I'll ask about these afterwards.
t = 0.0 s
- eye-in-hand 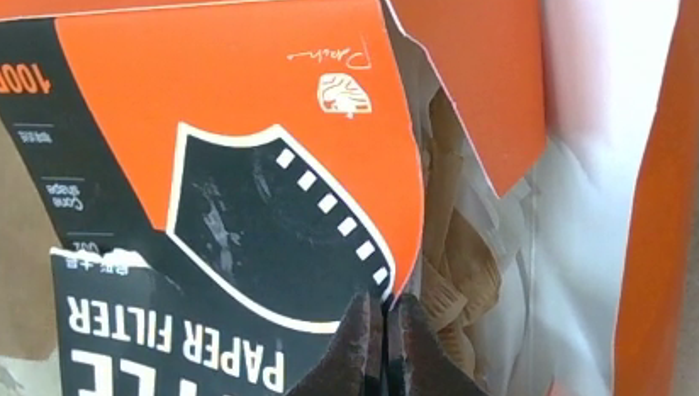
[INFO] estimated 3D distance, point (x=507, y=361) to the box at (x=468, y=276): 1.9 cm
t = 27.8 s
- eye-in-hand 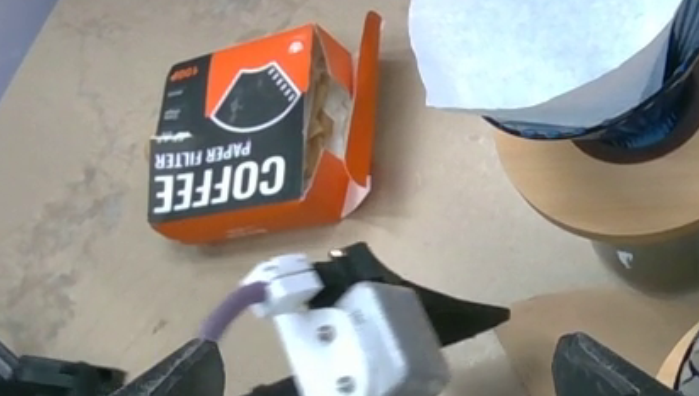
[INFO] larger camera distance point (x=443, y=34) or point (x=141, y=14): point (x=141, y=14)
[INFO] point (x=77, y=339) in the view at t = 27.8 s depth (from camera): 59.5 cm
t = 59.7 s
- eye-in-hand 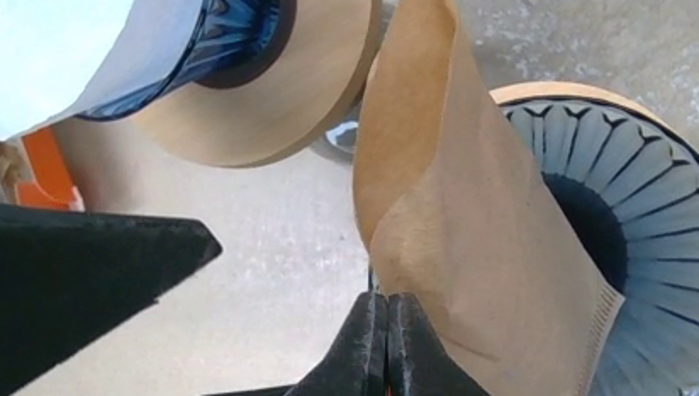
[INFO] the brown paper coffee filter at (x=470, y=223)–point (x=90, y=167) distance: 39.6 cm
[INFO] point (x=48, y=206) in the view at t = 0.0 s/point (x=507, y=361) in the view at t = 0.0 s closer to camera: point (x=507, y=361) in the view at t = 0.0 s
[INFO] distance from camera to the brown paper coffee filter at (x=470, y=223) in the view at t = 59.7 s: 15.9 cm
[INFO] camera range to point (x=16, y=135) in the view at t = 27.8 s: 75.8 cm
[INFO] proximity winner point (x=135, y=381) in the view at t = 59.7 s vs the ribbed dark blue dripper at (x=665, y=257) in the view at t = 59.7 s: the ribbed dark blue dripper at (x=665, y=257) in the view at t = 59.7 s
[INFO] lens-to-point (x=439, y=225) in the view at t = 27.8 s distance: 49.9 cm
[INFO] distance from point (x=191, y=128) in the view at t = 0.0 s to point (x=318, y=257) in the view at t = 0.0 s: 3.6 cm
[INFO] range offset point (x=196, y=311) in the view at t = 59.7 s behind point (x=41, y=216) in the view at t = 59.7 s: 28.9 cm
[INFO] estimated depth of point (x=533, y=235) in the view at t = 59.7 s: 18.5 cm
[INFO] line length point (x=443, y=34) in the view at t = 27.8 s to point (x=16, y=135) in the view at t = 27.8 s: 59.7 cm
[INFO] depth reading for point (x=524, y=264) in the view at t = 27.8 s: 46.0 cm
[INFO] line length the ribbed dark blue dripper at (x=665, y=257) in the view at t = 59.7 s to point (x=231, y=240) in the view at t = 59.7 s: 28.9 cm
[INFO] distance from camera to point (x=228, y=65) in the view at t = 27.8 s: 57.6 cm
